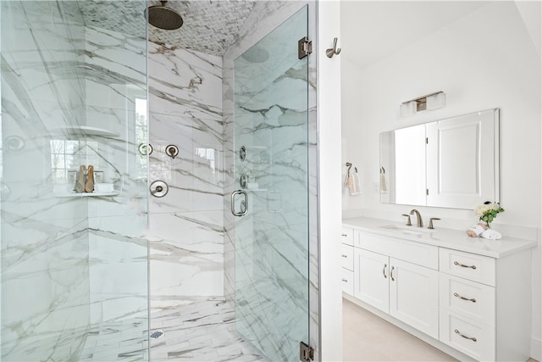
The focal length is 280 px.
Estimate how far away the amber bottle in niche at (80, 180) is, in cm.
118.9
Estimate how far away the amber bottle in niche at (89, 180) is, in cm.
123.5
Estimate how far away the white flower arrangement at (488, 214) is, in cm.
210.0
